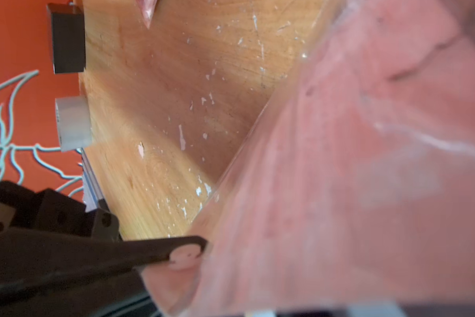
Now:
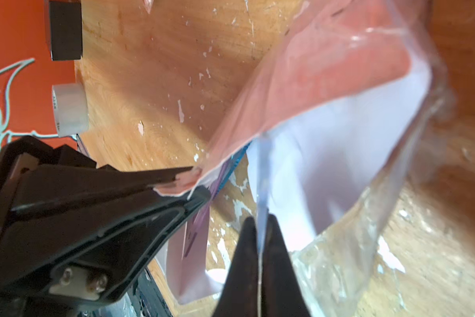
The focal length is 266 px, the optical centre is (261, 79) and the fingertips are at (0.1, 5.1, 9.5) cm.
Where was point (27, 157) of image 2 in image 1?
[1, 208]
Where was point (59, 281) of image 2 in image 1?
out of view
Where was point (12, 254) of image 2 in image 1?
out of view
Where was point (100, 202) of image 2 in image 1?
[74, 286]
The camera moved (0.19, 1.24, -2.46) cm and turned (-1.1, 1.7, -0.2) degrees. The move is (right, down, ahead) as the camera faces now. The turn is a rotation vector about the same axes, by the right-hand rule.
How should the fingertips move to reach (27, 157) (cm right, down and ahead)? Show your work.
Same point in image 1: (1, 208)
Lens distortion: small
Without the rotation = (1, 208) rotated by (1.1, -1.7, 0.2) degrees = (-13, 205)
Parallax in y = 205 − 157 = 48 px
Pixels from centre = 205 − 79 = 126 px
Depth = (focal length × move down − pixels from centre × move ahead) ÷ parallax = (266 × 1.24 − 126 × (-2.46)) ÷ 48 = (329.84 − (-309.96)) ÷ 48 = 639.8 ÷ 48 = 13.3 cm
Right of the camera ≈ -11.7 cm
Down from the camera ≈ 3.7 cm
From the fingertips = (right, down, depth) − fingertips = (-11.7, 3.7, 13.3) − (0.1, 5.1, 9.5) = (-11.8, -1.4, 3.8) cm
Between the fingers? no
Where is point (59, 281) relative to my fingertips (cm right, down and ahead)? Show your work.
Same point in image 1: out of view, so can't triangulate
Depth ≈ 11.2 cm
Right of the camera ≈ -8.5 cm
Down from the camera ≈ 8.0 cm
From the fingertips = (right, down, depth) − fingertips = (-8.5, 8.0, 11.2) − (0.1, 5.1, 9.5) = (-8.6, 2.9, 1.7) cm
Between the fingers? no
